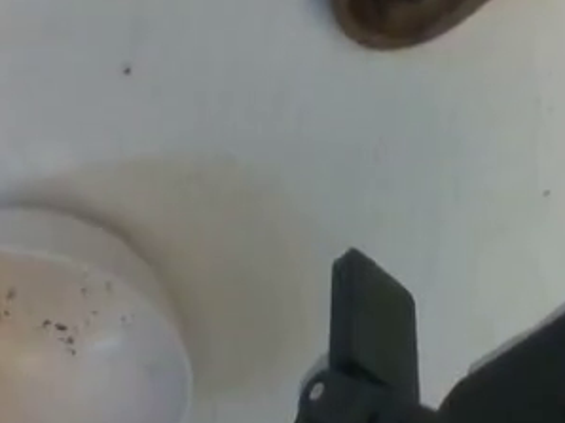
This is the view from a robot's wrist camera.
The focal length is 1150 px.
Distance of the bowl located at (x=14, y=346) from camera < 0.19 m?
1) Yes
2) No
2) No

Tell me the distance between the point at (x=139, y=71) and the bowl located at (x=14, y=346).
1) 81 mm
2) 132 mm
2) 132 mm

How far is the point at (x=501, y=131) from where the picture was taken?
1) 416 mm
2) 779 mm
1) 416 mm

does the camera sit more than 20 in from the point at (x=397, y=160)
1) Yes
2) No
2) No

